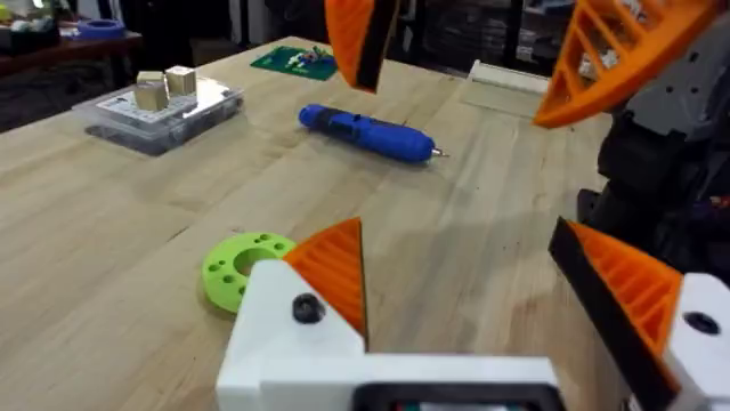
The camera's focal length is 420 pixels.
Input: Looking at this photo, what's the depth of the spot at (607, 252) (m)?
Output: 0.118m.
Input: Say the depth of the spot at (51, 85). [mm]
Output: 2457mm.
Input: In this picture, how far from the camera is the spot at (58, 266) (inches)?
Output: 13.9in.
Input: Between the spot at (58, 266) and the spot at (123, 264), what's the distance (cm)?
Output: 5.0cm.
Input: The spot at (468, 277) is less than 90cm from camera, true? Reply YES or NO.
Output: YES.
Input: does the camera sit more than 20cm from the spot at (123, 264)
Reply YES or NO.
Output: YES.
